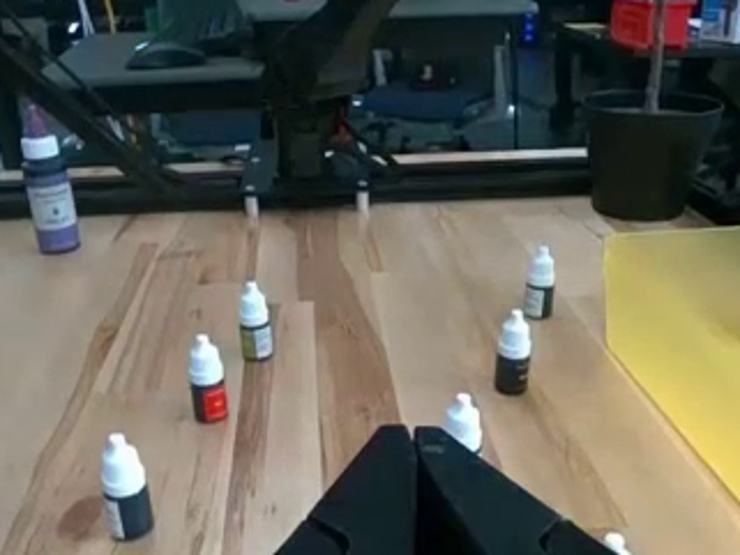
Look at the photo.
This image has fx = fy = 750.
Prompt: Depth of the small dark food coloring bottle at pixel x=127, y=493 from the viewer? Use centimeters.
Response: ~31.9 cm

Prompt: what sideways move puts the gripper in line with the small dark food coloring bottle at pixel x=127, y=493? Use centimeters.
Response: 10.0 cm to the left

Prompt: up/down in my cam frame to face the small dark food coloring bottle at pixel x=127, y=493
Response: down

